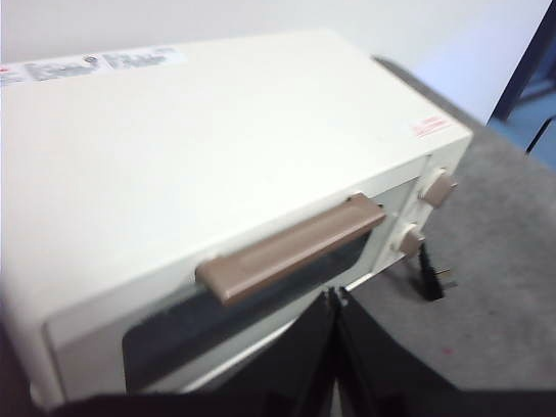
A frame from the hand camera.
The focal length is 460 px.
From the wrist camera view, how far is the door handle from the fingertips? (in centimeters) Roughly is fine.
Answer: 17
